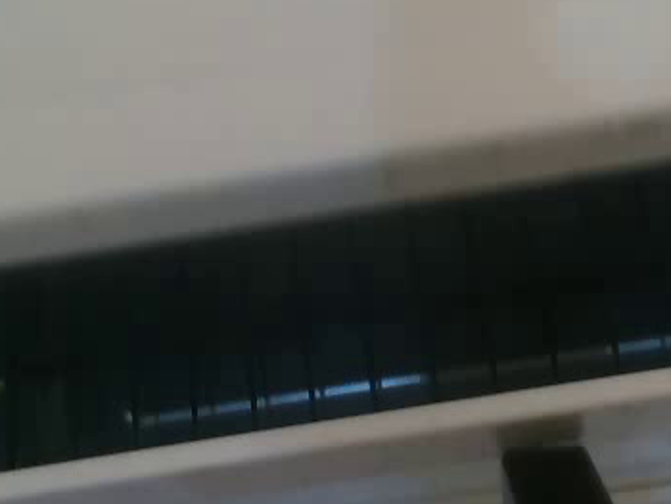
How far back from the lens is the spot at column 305, row 177?
approx. 0.18 m
How far off is the spot at column 491, row 183 from whoever took this picture?
approx. 0.18 m
I want to know how far the spot at column 305, row 177 is from the spot at column 234, row 158.
approx. 0.01 m
Which is nearer to us in this shot, the spot at column 234, row 158 or the spot at column 593, row 274?
the spot at column 234, row 158
